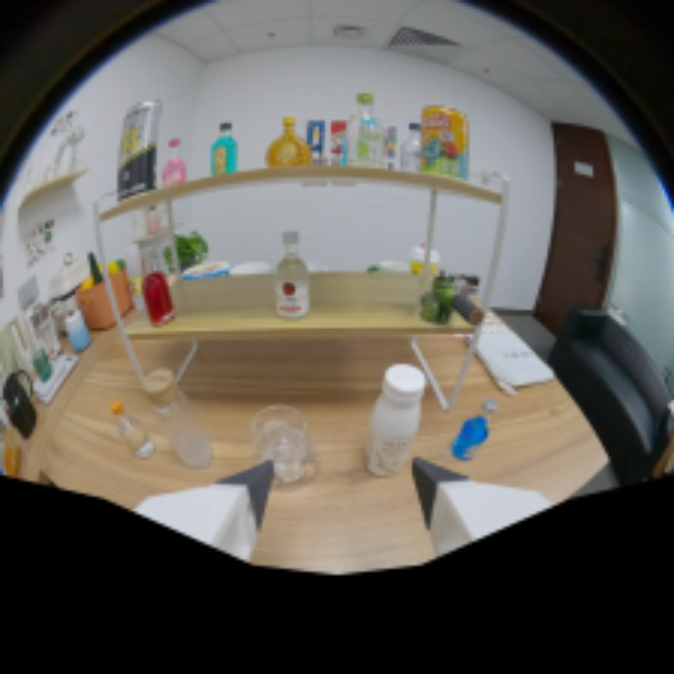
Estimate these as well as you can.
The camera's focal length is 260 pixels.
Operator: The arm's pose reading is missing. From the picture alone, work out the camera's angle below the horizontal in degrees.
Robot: 31 deg.
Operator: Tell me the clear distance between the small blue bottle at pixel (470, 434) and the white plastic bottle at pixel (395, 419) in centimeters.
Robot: 8.7 centimetres.
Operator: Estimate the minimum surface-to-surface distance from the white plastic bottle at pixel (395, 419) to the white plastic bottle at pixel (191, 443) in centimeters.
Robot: 19.0 centimetres.
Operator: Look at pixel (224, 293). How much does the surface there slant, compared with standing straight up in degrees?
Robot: 89 deg.
